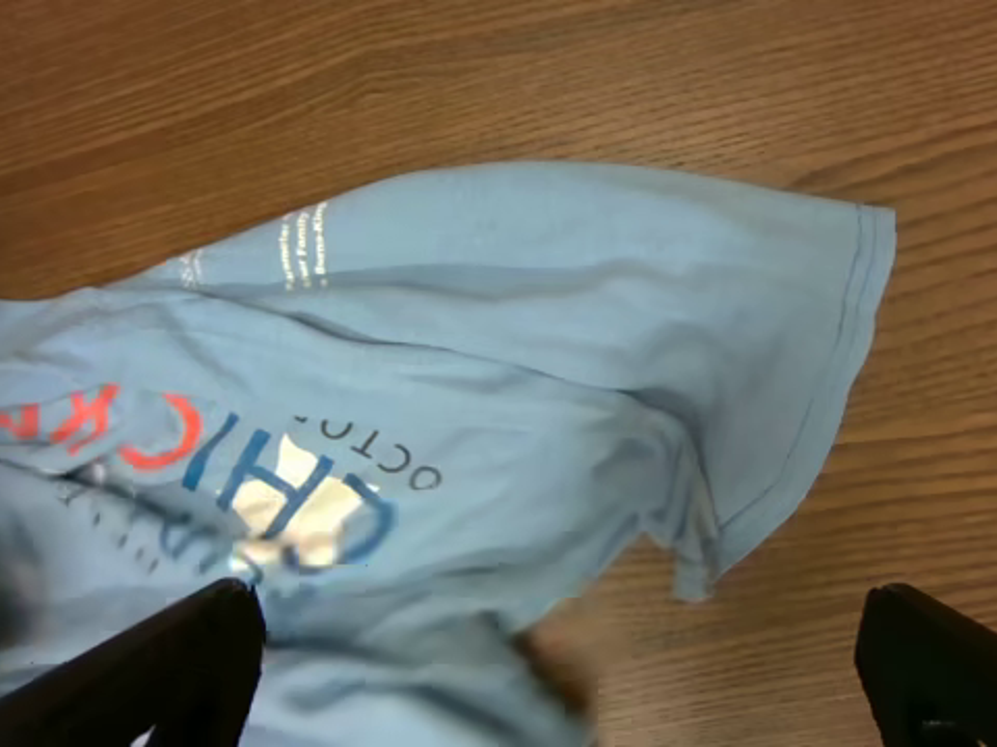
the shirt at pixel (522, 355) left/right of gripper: left
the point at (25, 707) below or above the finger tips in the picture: below
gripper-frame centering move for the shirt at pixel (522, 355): 0.018 meters to the left, then 0.049 meters down
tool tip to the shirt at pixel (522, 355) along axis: 0.209 meters
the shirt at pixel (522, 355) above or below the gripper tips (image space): above
